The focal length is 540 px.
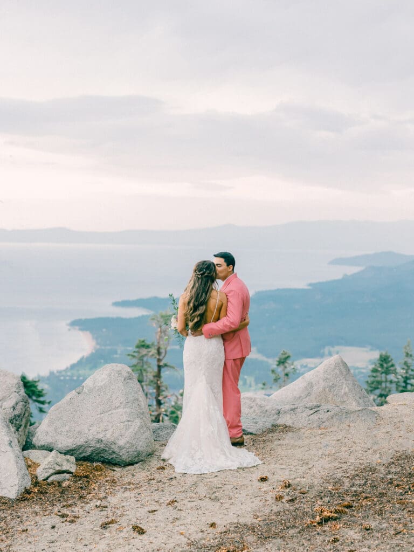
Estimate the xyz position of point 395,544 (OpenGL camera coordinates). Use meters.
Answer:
(1.93, -2.75, -5.55)

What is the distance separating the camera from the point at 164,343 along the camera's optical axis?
3186cm

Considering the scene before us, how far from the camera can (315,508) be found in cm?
663

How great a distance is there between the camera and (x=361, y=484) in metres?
7.33

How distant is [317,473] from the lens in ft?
25.8

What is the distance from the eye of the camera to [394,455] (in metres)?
8.38

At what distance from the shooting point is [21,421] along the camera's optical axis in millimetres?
9523

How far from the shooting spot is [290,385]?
48.2 ft

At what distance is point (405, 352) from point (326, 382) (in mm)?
33961

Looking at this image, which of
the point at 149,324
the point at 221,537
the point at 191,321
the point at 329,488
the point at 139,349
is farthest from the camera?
the point at 139,349

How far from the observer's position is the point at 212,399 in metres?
8.95

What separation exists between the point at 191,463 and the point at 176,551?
263cm

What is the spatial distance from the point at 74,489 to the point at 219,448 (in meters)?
2.28

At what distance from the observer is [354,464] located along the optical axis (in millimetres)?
8086

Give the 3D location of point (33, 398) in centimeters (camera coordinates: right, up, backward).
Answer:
(-688, -485, -2145)

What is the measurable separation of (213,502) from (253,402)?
5.40 meters

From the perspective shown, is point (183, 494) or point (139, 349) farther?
point (139, 349)

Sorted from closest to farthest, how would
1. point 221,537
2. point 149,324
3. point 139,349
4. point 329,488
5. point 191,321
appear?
1. point 221,537
2. point 329,488
3. point 191,321
4. point 149,324
5. point 139,349

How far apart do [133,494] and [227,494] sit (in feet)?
4.51

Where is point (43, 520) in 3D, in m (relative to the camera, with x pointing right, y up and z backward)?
(-2.11, -3.15, -6.98)

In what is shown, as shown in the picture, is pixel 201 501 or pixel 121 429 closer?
pixel 201 501

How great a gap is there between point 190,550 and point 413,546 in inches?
90.9

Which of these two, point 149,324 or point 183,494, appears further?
point 149,324
